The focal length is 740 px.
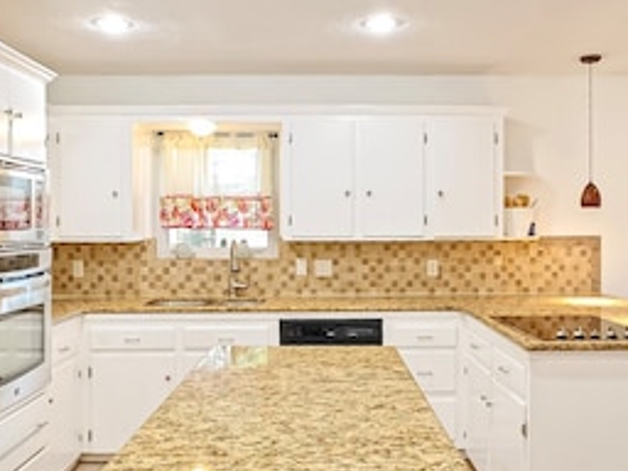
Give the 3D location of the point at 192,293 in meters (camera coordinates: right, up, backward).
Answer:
(-0.79, -0.39, -4.98)

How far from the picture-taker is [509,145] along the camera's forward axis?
4885 mm

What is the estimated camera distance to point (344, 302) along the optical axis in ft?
14.8

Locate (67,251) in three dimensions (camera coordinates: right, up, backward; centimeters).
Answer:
(-160, -11, -496)

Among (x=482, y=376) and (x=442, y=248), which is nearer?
(x=482, y=376)

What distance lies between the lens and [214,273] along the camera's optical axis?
4.99 m

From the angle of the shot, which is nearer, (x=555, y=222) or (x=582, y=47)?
(x=582, y=47)

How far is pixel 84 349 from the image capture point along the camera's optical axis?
4.29 metres

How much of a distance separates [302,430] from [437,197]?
3027 millimetres

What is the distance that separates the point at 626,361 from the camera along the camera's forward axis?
9.44 ft

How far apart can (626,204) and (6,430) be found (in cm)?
393

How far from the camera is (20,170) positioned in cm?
317

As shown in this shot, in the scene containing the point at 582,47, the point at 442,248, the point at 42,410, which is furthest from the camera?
the point at 442,248

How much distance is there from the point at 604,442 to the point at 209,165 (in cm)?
313

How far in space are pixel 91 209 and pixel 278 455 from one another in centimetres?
336

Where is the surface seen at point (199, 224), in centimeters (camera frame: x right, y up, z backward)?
(-74, 7, -498)

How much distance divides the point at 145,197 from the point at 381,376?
10.0 feet

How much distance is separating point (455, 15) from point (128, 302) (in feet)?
8.82

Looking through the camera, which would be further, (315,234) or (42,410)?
(315,234)

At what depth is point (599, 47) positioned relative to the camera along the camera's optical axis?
4.13 m

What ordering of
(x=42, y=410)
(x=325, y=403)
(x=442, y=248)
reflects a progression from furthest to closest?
(x=442, y=248), (x=42, y=410), (x=325, y=403)

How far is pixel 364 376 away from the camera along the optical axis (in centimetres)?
225

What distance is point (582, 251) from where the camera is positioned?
4.90 m
